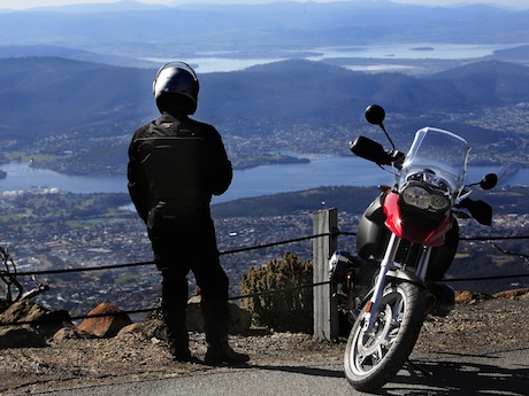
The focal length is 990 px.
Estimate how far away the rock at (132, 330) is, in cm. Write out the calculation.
Edges: (116, 336), (143, 325)
Physical size ≈ 26.0 cm
Size in the image = √((143 − 116)² + (336 − 325)²) = 29 px
Distance = focal length × physical size / size in the image = 990 × 26.0 / 29 = 887.6 cm
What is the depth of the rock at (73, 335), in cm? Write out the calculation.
Edges: (52, 340), (93, 336)
Physical size ≈ 36.1 cm
Size in the image = √((93 − 52)² + (340 − 336)²) = 41 px
Distance = focal length × physical size / size in the image = 990 × 36.1 / 41 = 871.7 cm
